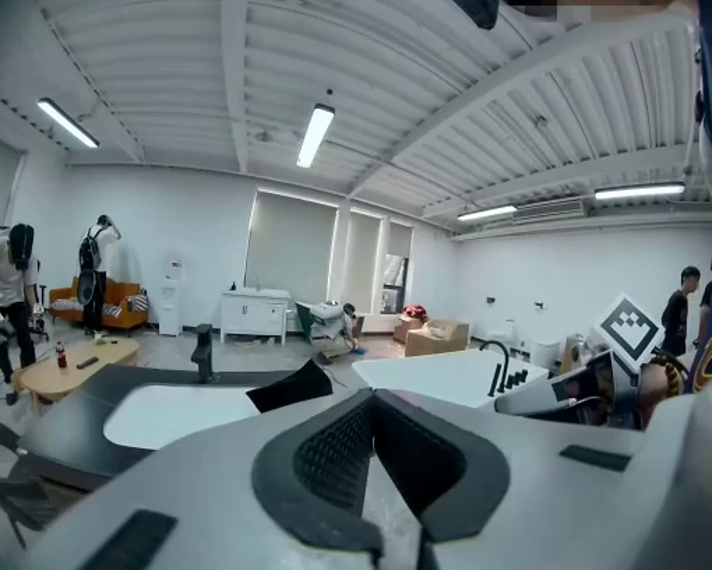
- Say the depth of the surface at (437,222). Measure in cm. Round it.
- From where the picture was taken, the surface at (437,222) is about 479 centimeters away.
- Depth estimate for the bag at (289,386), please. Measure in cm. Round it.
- The estimated depth of the bag at (289,386) from the camera is 56 centimeters.
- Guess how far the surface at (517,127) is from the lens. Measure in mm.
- The surface at (517,127) appears at a camera distance of 1576 millimeters.
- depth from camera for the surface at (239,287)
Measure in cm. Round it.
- The distance between the lens and the surface at (239,287) is 340 centimeters.
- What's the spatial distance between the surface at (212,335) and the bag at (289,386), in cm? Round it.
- The 3D distance between the surface at (212,335) and the bag at (289,386) comes to 335 centimeters.
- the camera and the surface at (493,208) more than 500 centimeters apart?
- no
